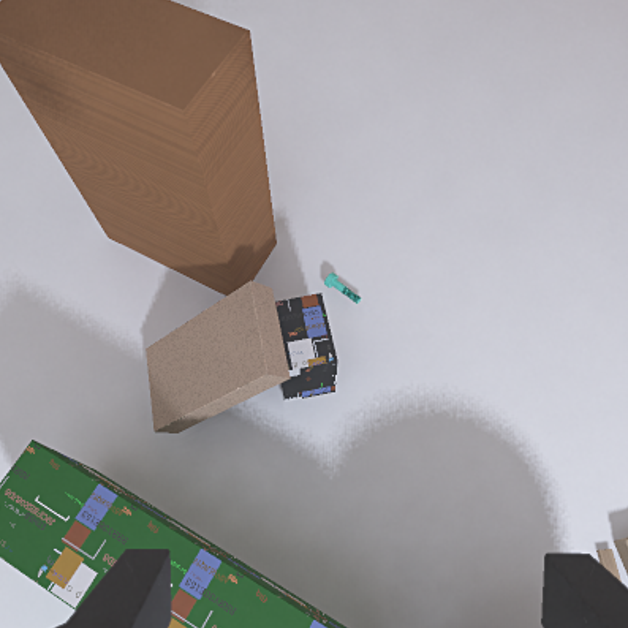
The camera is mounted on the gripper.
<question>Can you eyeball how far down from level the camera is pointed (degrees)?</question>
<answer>65</answer>
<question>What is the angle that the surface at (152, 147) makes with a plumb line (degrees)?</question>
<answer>0</answer>
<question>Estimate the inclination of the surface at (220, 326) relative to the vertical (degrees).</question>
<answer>50</answer>
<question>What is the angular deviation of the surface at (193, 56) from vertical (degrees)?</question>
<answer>90</answer>
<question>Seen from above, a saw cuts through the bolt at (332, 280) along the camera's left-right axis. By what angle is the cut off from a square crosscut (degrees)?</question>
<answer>49</answer>
